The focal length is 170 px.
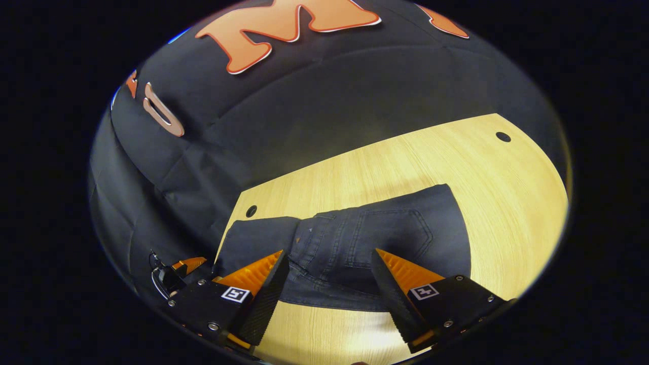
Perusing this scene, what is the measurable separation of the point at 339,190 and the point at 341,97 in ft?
0.848

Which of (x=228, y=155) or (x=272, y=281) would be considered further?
(x=228, y=155)

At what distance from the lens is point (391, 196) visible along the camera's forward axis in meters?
0.314

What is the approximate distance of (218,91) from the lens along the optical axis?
271 millimetres

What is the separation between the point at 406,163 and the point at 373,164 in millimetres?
86

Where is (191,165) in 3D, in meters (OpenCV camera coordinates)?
(-0.520, -0.096, 0.468)

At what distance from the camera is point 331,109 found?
1.168ft

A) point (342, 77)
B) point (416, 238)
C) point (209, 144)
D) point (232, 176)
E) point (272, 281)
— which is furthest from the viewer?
point (232, 176)

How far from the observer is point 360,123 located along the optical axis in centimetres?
39.2

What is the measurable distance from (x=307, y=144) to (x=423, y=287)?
1.491 ft

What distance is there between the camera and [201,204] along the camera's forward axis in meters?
0.605

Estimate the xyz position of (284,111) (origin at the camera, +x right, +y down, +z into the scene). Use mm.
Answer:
(-100, -211, 352)

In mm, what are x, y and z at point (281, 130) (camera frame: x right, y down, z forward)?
(-119, -172, 403)

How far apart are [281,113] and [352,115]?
0.586 feet

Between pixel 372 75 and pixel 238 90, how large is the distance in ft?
1.042

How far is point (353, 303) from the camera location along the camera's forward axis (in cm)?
17.7

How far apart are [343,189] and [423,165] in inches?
8.10

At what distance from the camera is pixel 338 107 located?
350 mm

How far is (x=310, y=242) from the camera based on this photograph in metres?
0.289

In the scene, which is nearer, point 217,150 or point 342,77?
point 342,77

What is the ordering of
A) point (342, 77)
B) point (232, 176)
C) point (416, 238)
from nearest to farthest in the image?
point (416, 238) < point (342, 77) < point (232, 176)

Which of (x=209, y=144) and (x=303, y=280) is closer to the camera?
(x=303, y=280)

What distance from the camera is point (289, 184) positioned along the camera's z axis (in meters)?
0.516
